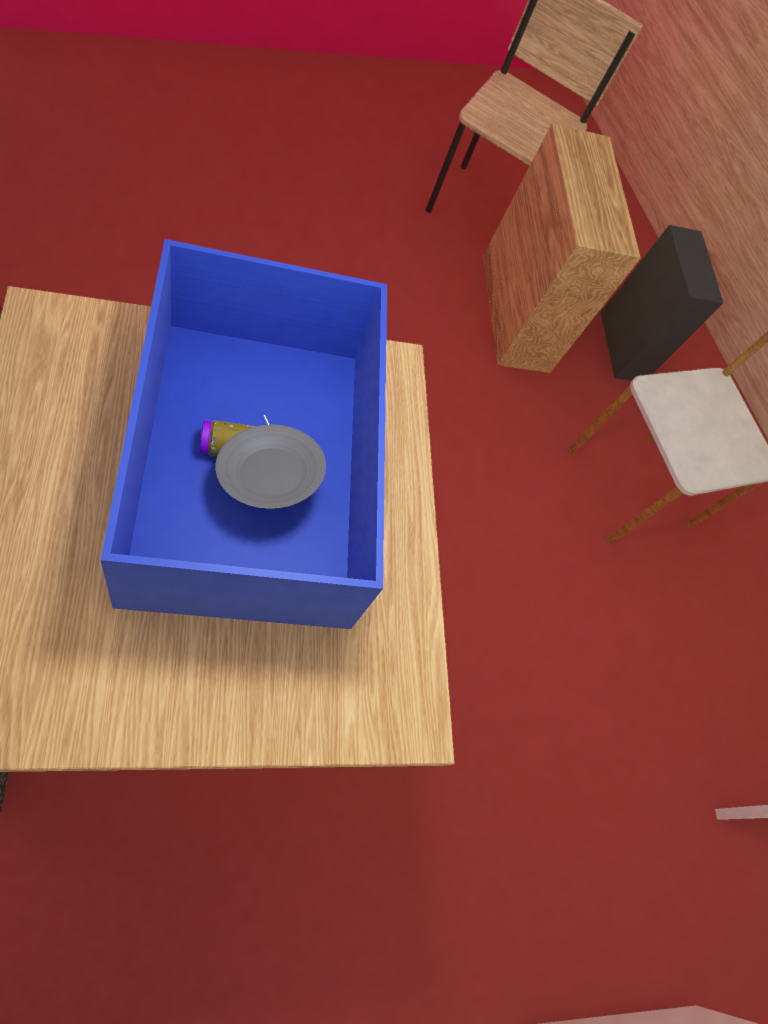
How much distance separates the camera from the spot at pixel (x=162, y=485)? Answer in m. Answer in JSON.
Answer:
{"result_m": 1.27}
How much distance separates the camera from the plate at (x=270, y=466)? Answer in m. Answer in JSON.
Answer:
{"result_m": 1.26}
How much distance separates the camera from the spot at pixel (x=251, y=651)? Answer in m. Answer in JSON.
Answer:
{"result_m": 1.19}
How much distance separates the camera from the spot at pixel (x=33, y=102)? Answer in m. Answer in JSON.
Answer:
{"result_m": 2.77}
